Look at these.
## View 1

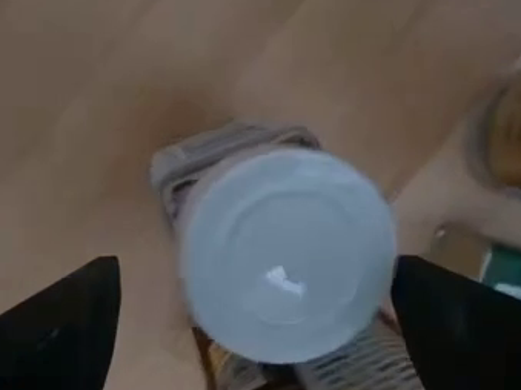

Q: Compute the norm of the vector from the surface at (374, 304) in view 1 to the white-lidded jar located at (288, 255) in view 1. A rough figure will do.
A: roughly 1 in
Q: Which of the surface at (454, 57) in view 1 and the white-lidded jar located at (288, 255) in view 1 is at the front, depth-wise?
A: the white-lidded jar located at (288, 255) in view 1
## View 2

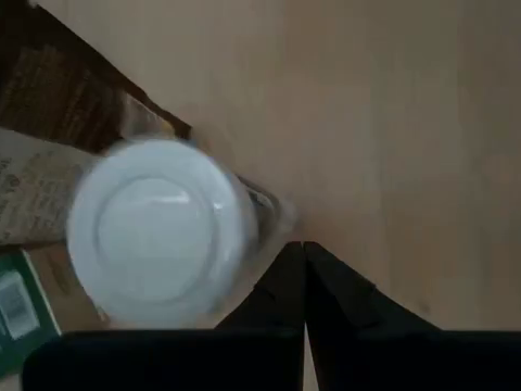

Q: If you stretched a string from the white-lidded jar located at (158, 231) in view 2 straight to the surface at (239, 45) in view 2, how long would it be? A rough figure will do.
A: roughly 6 in
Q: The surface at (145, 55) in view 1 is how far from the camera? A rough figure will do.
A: roughly 7 in
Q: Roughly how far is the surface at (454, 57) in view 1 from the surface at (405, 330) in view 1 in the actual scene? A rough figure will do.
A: roughly 6 in
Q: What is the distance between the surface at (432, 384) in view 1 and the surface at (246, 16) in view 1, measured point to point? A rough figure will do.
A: roughly 6 in
